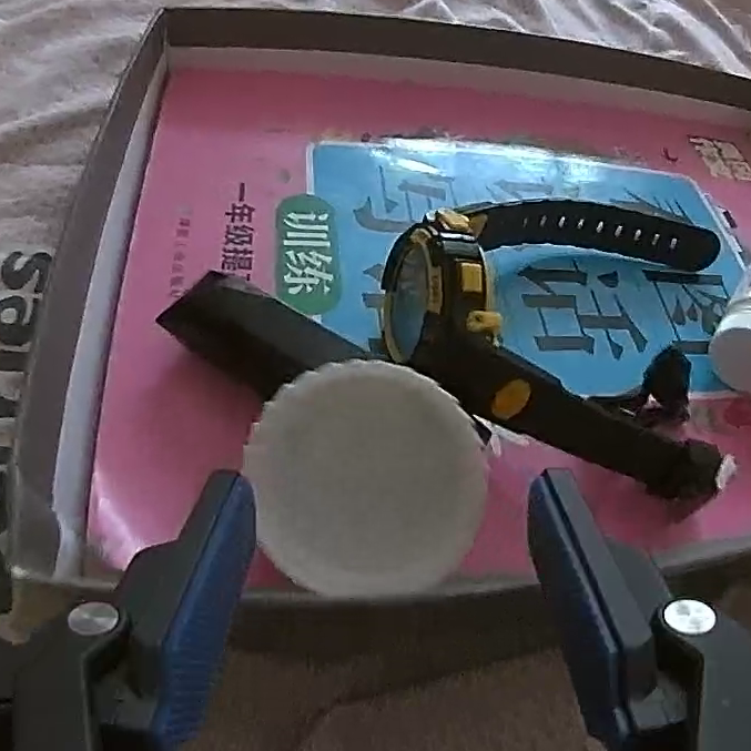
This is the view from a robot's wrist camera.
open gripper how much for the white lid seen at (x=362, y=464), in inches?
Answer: 1.6 in
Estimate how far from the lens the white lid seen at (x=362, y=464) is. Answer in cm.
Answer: 11.1 cm
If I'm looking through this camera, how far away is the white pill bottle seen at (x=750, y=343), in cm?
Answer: 19.1 cm
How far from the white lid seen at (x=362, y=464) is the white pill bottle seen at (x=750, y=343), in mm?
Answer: 141 mm
